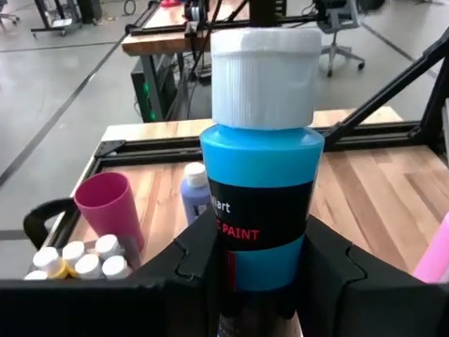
Along its longest axis, the blue paint bottle seen at (261, 146) measures 2.6 inches.
The physical width of the blue paint bottle seen at (261, 146) comes out to 1.1 inches.
The distance between the camera and the red cup seen at (104, 196) comes out to 18.1 inches.
In reality, the white cap seen at (264, 57) is 0.9 inches wide.
